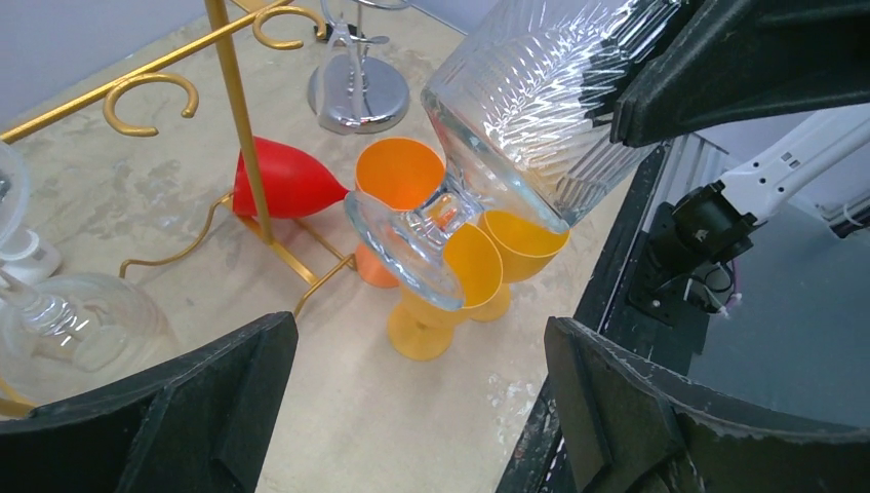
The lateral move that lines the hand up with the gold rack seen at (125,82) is 12.1 cm left.
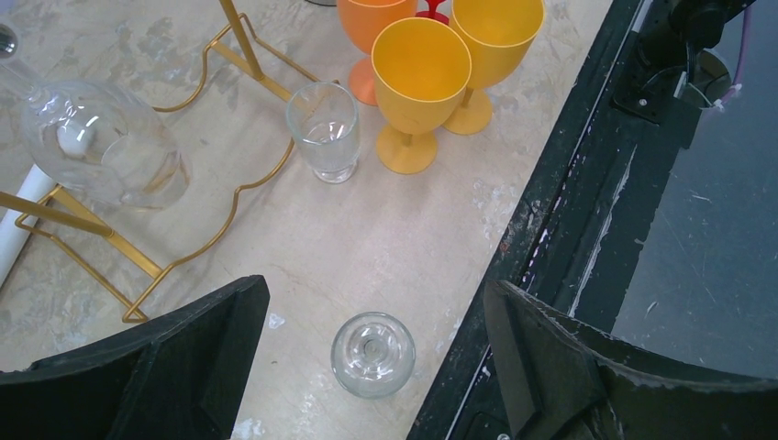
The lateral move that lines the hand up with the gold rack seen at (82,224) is 27.3 cm left.
